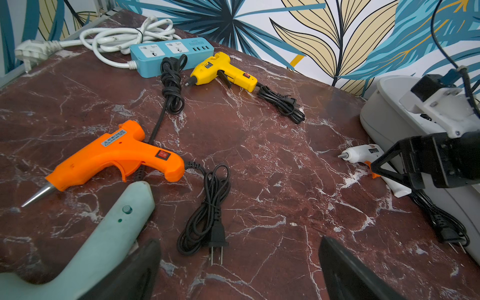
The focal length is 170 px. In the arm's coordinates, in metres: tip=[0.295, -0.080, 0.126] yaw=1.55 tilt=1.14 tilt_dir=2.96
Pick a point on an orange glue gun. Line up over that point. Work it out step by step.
Orange glue gun: at (117, 155)
Where the gripper would land: (205, 263)
Error right in the image ~ -0.117 m
Error up in the image ~ 0.095 m
Image right, in the arm's axes = (cos(yaw), sin(yaw)) = (cos(1.55), sin(1.55)) = (0.021, 1.000)
Image up, in the arm's axes = (-sin(yaw), cos(yaw)) = (-1.000, 0.021)
Move = error right * image right + error up * image up = -0.117 * (0.021, 1.000) + 0.095 * (-1.000, 0.021) = (-0.097, -0.115) m
Goal = tip + move = (0.295, -0.080) + (-0.097, -0.115) = (0.198, -0.195) m
Length of the move = sqrt((-0.097)**2 + (-0.115)**2) = 0.150 m
Lined up to begin with (within 0.02 m)? 0.150 >= 0.02, so no
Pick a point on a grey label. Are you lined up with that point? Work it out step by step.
Grey label: at (115, 138)
Where the gripper would land: (205, 263)
Error right in the image ~ -0.127 m
Error up in the image ~ 0.117 m
Image right, in the arm's axes = (cos(yaw), sin(yaw)) = (cos(1.55), sin(1.55)) = (0.021, 1.000)
Image up, in the arm's axes = (-sin(yaw), cos(yaw)) = (-1.000, 0.021)
Move = error right * image right + error up * image up = -0.127 * (0.021, 1.000) + 0.117 * (-1.000, 0.021) = (-0.120, -0.125) m
Goal = tip + move = (0.295, -0.080) + (-0.120, -0.125) = (0.175, -0.205) m
Length of the move = sqrt((-0.120)**2 + (-0.125)**2) = 0.173 m
Lined up (within 0.02 m)? 0.173 >= 0.02, so no
